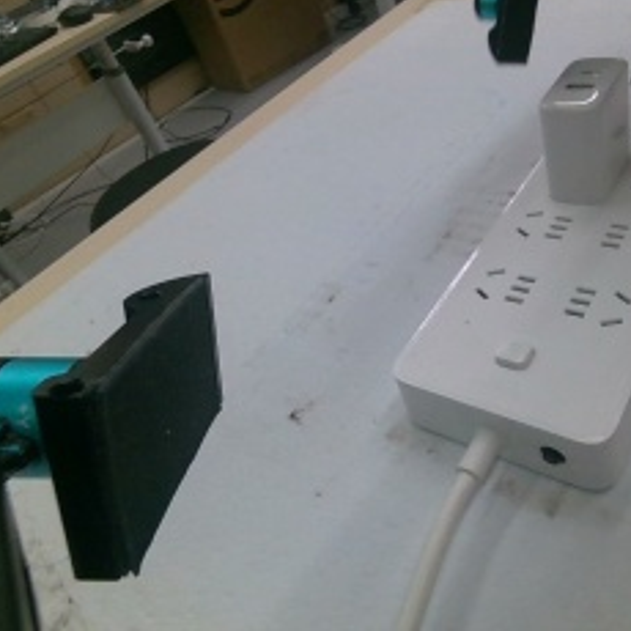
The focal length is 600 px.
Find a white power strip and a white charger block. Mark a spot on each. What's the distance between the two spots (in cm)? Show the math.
White power strip: pixel (530, 363), depth ≈ 21.9 cm
White charger block: pixel (585, 100), depth ≈ 24.9 cm
Gap in the image plane ≈ 11.2 cm
Depth gap = 24.9 - 21.9 = 3.0 cm
Distance = √(gap in the image plane² + depth gap²) = √(11.2² + 3.0²) = 11.6 cm
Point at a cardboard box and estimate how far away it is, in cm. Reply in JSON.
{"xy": [251, 12], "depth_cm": 241.9}
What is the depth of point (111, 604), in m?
0.226
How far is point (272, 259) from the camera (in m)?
0.368
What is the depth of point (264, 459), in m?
0.258
